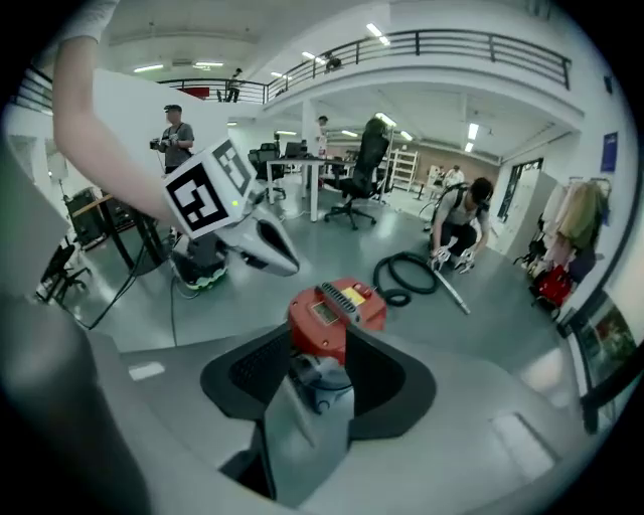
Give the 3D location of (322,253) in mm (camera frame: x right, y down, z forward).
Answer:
(16, 13, 1274)

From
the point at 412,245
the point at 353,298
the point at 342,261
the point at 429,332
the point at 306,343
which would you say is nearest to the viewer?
the point at 306,343

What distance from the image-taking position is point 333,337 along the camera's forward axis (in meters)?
0.28

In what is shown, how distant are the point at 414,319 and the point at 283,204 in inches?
90.83

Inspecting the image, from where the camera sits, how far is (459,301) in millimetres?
848

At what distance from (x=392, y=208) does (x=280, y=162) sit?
82.34 inches

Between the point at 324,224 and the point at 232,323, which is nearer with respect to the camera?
the point at 232,323

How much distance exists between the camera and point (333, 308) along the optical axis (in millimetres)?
331

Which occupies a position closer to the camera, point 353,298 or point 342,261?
point 353,298

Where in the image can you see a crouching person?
(458, 231)

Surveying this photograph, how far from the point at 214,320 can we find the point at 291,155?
2138mm

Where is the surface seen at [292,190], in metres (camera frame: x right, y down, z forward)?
(-0.653, -1.430, 3.336)

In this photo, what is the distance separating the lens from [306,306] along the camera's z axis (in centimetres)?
34.5

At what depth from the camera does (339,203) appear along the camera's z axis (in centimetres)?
257.7

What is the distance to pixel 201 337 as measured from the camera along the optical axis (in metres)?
0.60

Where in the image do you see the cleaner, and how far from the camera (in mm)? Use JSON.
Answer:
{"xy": [337, 312], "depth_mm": 321}

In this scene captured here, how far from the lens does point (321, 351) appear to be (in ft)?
0.87

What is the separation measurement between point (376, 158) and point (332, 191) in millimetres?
2192

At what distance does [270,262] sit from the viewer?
0.19 meters
